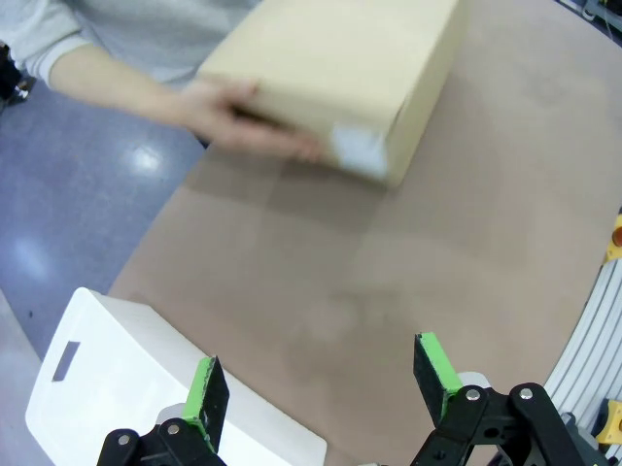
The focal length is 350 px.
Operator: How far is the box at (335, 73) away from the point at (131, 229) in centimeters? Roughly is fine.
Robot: 165 centimetres
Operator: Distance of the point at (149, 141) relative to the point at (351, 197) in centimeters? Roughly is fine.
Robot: 163 centimetres
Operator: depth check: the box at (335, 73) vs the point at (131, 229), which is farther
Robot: the point at (131, 229)
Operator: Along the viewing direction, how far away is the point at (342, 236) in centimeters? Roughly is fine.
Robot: 46 centimetres
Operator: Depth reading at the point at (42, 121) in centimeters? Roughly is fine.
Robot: 198 centimetres
